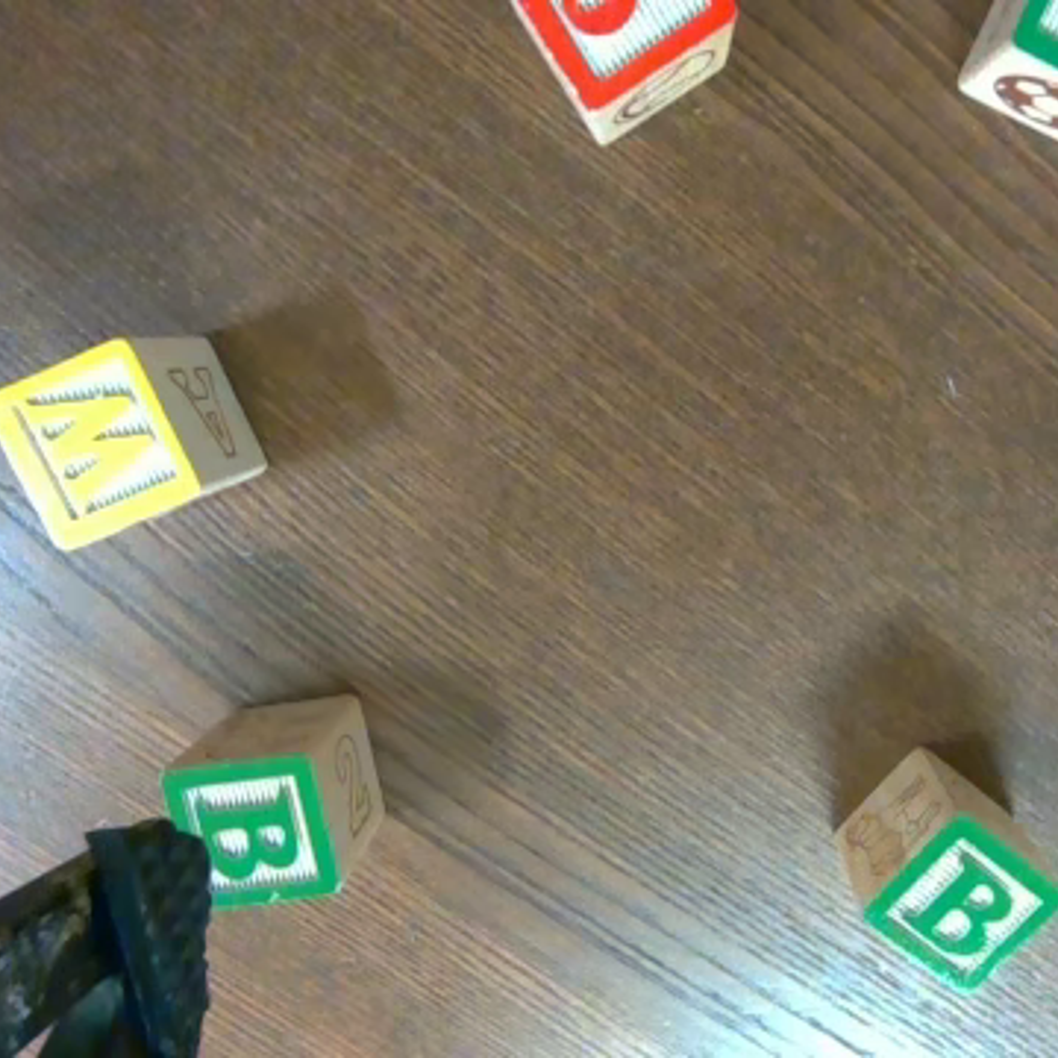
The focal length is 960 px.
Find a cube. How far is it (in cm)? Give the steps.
Position in the image: (124, 430)
Edges: (86, 351), (158, 512)
Size in pixels = √((158 − 86)² + (512 − 351)²) = 176 px
Actual size ≈ 3.0 cm
Distance = focal length × actual size / size in pixels = 960 × 3.0 / 176 = 16.4 cm
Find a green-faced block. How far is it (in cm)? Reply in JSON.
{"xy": [953, 891], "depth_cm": 18.6}
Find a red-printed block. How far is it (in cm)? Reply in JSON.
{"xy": [633, 48], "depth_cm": 15.5}
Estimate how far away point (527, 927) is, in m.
0.221
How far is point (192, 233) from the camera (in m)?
0.190
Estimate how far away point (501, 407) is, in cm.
19.7
